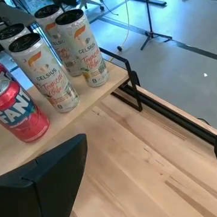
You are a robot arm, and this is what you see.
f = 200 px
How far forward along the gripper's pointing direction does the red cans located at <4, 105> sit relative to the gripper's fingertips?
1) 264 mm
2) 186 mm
2
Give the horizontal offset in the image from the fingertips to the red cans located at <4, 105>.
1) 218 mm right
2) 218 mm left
2
